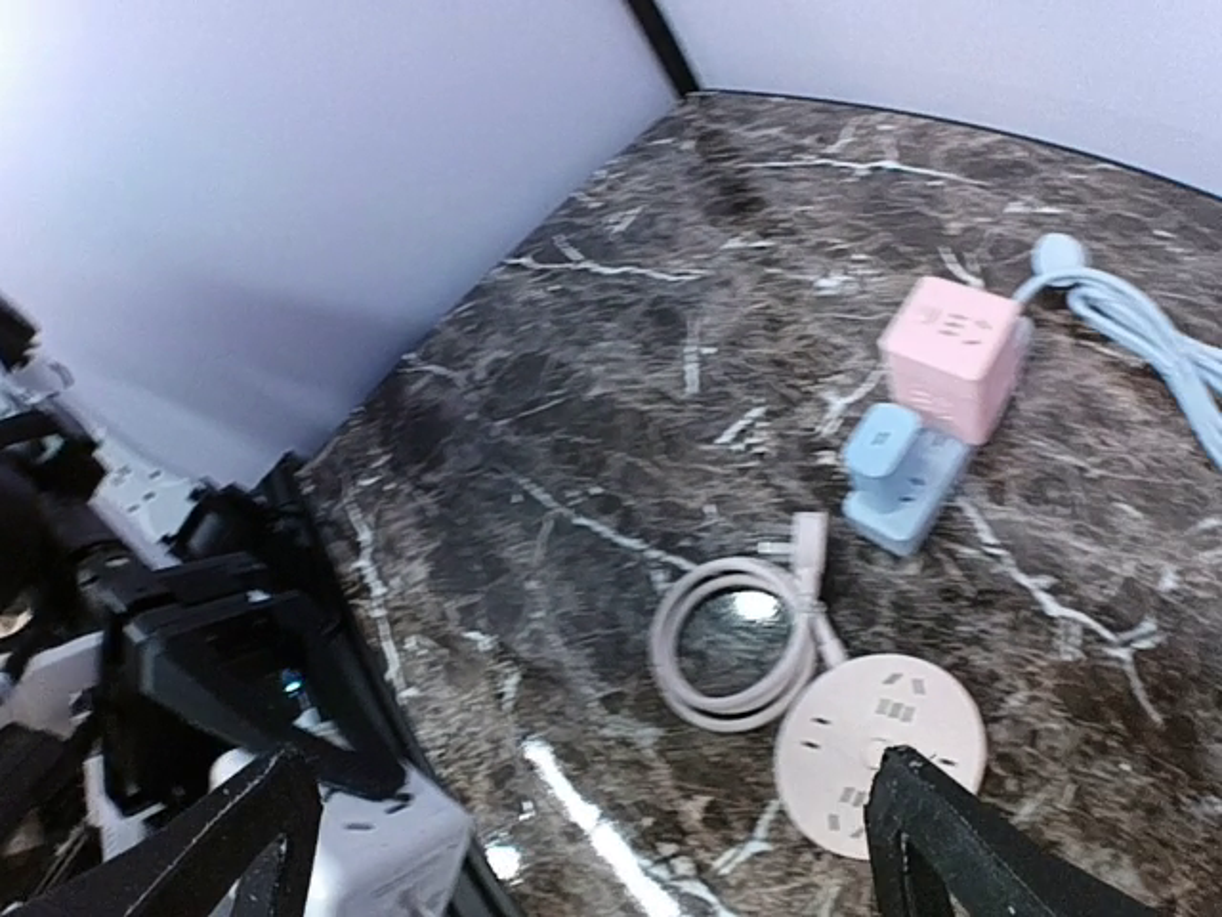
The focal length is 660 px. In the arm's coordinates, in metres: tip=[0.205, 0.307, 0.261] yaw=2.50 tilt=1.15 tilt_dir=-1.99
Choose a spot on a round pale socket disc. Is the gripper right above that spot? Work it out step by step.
Round pale socket disc: at (879, 732)
Going straight down, the gripper lands at: (822, 838)
Gap right in the picture ≈ 0.034 m
Gap up in the picture ≈ 0.045 m
Picture right, in the arm's axes = (cos(yaw), sin(yaw)) = (cos(2.50), sin(2.50)) = (-0.801, 0.598)
Picture up, in the arm's axes = (-sin(yaw), cos(yaw)) = (-0.598, -0.801)
Move = gap right * picture right + gap up * picture up = 0.034 * (-0.801, 0.598) + 0.045 * (-0.598, -0.801) = (-0.054, -0.016) m
Target = tip + move = (0.205, 0.307) + (-0.054, -0.016) = (0.151, 0.291) m
Length of the move = sqrt((-0.054)^2 + (-0.016)^2) = 0.056 m
Lined up (within 0.02 m)? 0.056 >= 0.02, so no
